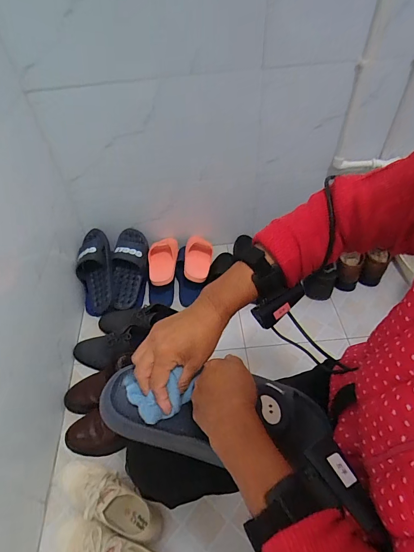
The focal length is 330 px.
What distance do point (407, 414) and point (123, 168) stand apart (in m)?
1.06

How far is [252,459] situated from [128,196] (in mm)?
1059

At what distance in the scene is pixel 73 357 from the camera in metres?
0.98

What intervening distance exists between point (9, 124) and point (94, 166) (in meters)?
0.24

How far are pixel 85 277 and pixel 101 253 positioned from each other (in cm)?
9.0

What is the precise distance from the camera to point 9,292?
37.06 inches

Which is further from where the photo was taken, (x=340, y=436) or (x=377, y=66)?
(x=377, y=66)

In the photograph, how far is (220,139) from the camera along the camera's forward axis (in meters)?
1.15

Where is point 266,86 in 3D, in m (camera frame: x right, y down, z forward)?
(0.167, -0.536, 0.942)

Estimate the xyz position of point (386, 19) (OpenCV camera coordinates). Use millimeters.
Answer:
(433, -618, 801)

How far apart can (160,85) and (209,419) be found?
2.898ft

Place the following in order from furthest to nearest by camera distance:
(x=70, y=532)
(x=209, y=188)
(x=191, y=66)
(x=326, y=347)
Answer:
(x=209, y=188), (x=326, y=347), (x=191, y=66), (x=70, y=532)

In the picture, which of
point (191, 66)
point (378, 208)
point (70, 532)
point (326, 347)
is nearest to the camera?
point (378, 208)

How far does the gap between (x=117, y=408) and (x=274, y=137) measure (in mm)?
975

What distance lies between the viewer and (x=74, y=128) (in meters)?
0.95

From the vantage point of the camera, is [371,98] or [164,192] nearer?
[371,98]

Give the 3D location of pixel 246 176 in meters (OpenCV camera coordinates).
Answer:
(0.140, -0.351, 1.174)

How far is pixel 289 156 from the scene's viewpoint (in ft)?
3.67

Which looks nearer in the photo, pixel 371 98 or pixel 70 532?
pixel 70 532

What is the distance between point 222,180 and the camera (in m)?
1.18

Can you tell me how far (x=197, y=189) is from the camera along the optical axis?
48.06 inches

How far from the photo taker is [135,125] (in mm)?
970

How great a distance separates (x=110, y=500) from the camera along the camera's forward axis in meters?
0.68
